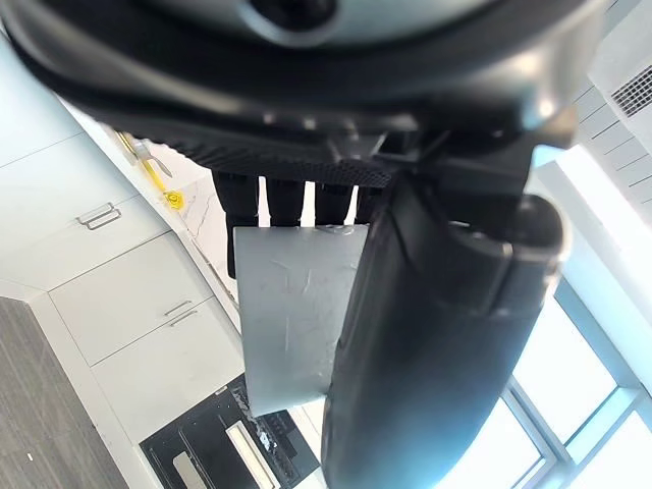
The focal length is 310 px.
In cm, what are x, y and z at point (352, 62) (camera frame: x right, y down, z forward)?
(0.2, -2.7, 4.3)

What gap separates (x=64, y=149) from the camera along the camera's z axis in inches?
36.48

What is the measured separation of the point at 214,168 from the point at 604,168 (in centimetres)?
179.9

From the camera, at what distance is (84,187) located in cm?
108.1

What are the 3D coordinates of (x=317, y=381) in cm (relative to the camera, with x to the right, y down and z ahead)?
(-0.7, 4.3, 10.4)

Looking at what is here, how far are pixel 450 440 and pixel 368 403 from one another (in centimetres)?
2.0

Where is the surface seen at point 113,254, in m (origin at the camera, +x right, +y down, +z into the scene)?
(-1.084, -0.007, 1.496)

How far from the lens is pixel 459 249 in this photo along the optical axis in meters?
0.05

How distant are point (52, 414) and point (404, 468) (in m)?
1.69

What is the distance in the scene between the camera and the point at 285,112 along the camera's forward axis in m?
0.05

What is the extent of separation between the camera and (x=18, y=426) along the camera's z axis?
1013 mm

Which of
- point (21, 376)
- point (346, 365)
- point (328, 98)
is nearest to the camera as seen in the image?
point (328, 98)

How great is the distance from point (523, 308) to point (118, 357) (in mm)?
1858

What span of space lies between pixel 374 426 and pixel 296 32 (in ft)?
0.24

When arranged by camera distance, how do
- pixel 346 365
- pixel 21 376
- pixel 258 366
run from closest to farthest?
pixel 346 365 < pixel 258 366 < pixel 21 376

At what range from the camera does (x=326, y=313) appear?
0.344 feet

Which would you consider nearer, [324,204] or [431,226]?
[431,226]

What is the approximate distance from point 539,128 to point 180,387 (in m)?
1.76

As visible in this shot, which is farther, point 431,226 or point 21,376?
point 21,376

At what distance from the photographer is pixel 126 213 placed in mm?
1323

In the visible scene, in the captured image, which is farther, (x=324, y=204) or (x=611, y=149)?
(x=611, y=149)

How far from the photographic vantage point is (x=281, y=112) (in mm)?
46

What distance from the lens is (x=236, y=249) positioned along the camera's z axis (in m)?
0.11
